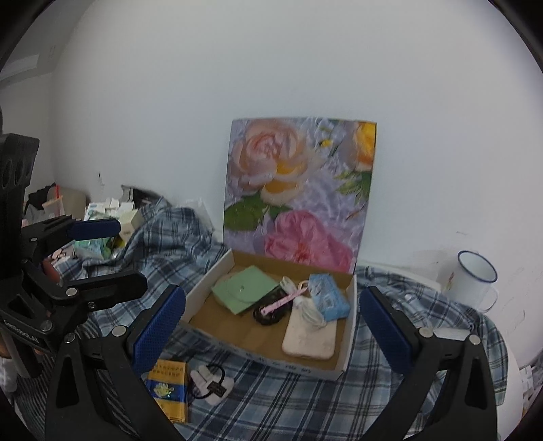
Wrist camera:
1. depth from camera for the spot at (199, 138)
Roughly is fine.
475 mm
2. depth from camera for the spot at (303, 301)
Roughly is fine.
301 mm
3. depth from camera for the spot at (247, 310)
Roughly is fine.
318 mm
4. depth from camera for the spot at (163, 314)
Roughly is fine.
83 mm
5. depth from camera for the spot at (382, 238)
Roughly is fine.
406 mm
6. depth from camera for the spot at (230, 175)
Roughly is fine.
441 mm
7. How far does the camera sit from the spot at (334, 63)? Roughly is fine.
293 mm
8. The spot at (303, 301) and the spot at (247, 310): distance? Roughly is fine.
92 mm
